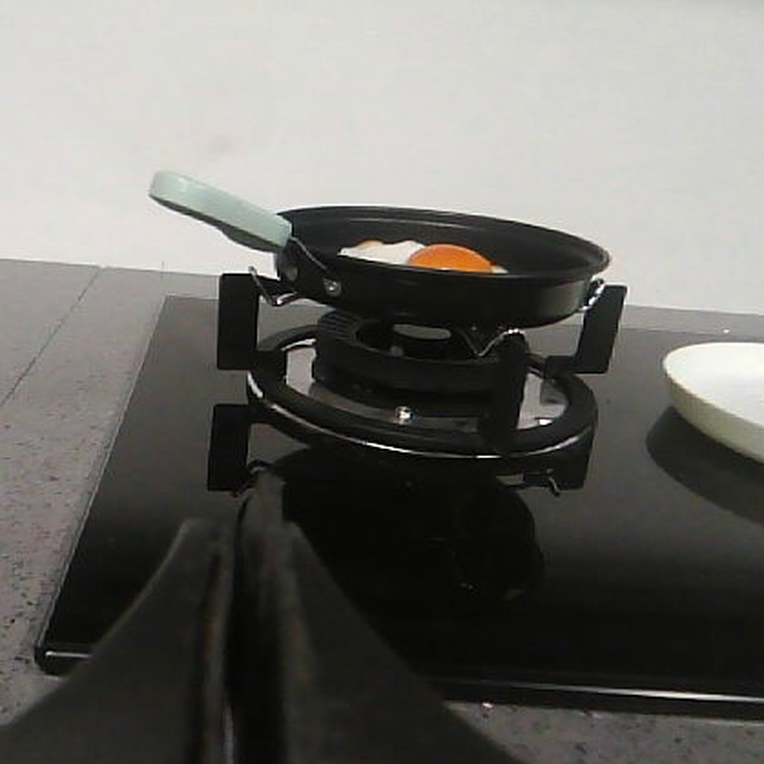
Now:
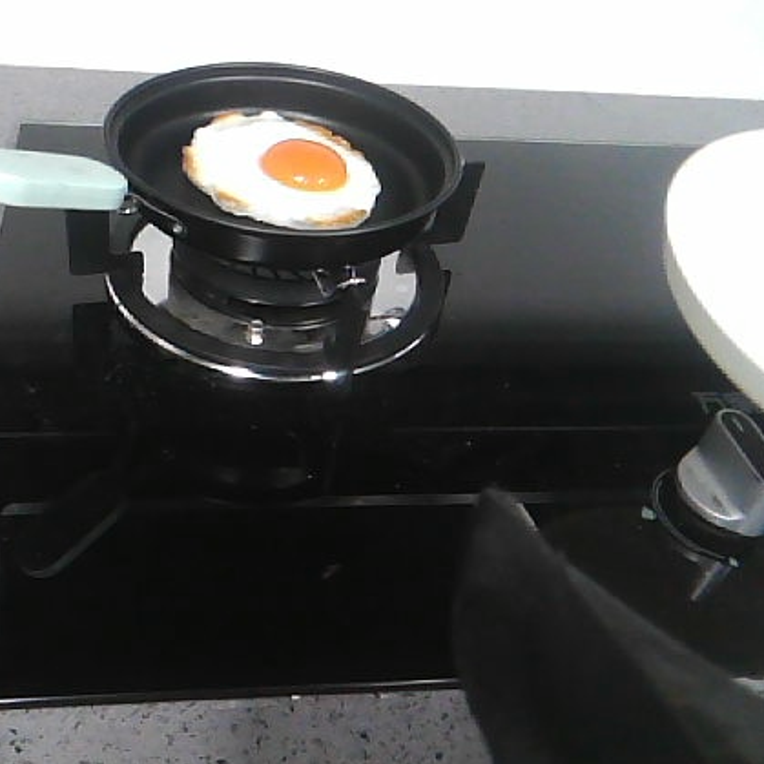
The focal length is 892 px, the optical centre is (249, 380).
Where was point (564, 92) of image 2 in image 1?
[682, 308]
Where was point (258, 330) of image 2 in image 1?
[405, 416]
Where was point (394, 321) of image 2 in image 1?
[546, 421]
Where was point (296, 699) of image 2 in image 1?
[488, 707]
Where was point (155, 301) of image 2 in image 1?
[299, 390]
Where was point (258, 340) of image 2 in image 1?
[405, 421]
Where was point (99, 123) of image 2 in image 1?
hidden
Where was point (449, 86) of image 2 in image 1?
hidden
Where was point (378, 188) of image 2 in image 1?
hidden
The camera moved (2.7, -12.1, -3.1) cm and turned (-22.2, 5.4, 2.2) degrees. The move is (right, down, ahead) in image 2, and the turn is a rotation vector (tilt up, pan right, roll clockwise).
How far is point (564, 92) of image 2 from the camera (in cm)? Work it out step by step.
Same point in image 1: (682, 308)
Lens distortion: small
With the camera's turn undone = (682, 308) rotated by (22.2, -5.4, -2.2) degrees = (615, -77)
Disparity in y = -77 - 92 = -169 px
Pixels from centre = -77 - 380 = -457 px
Depth = (focal length * move down - pixels from centre * move ahead) / disparity = (892 * (-12.1) - (-457) * (-3.1)) / (-169) = (-10793.2 - 1416.7) / (-169) = -12209.9 / (-169) = 72.2 cm
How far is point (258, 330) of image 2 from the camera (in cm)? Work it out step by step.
Same point in image 1: (405, 416)
Lens distortion: small
With the camera's turn undone = (405, 416) rotated by (22.2, -5.4, -2.2) degrees = (320, 54)
Disparity in y = 54 - 330 = -276 px
Pixels from centre = 54 - 380 = -326 px
Depth = (focal length * move down - pixels from centre * move ahead) / disparity = (892 * (-12.1) - (-326) * (-3.1)) / (-276) = (-10793.2 - 1010.6) / (-276) = -11803.8 / (-276) = 42.8 cm
